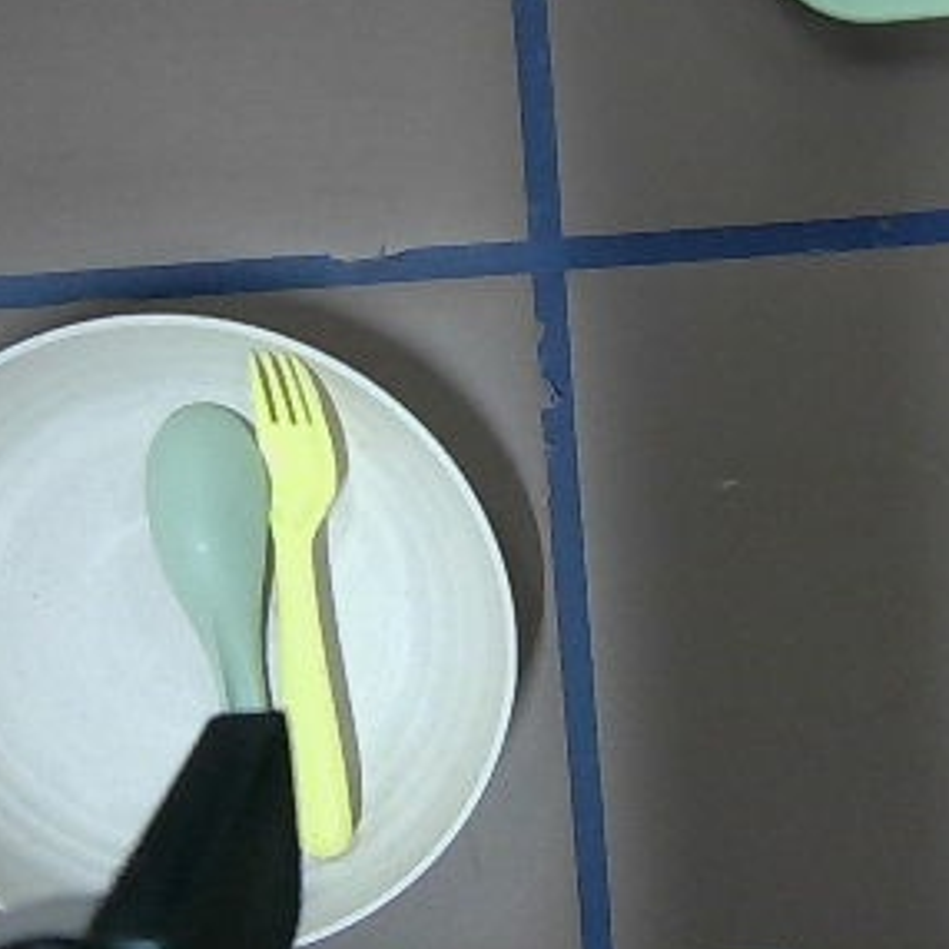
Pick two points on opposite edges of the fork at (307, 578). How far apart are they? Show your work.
Real size ≈ 15.6 cm
Opposite edges: (290, 357), (330, 857)
Apparent size = √((330 - 290)² + (857 - 357)²) = 502 px
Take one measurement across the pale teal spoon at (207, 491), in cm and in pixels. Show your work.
Real size ≈ 7.2 cm
Opposite edges: (207, 406), (207, 648)
Apparent size = 648 - 406 = 242 px
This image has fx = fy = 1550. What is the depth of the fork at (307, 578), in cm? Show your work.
Depth = focal length · real size / apparent size = 1550 · 15.6 / 502 = 48.2 cm
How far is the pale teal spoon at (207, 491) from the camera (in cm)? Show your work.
Depth = focal length · real size / apparent size = 1550 · 7.2 / 242 = 46.1 cm
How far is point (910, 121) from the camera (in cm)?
45.4
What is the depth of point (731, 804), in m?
0.495
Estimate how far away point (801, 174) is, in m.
0.456
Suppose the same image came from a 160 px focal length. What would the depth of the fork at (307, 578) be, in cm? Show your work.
Depth = focal length · real size / apparent size = 160 · 15.6 / 502 = 5.0 cm
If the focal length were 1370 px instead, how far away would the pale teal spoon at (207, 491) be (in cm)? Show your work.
Depth = focal length · real size / apparent size = 1370 · 7.2 / 242 = 40.8 cm
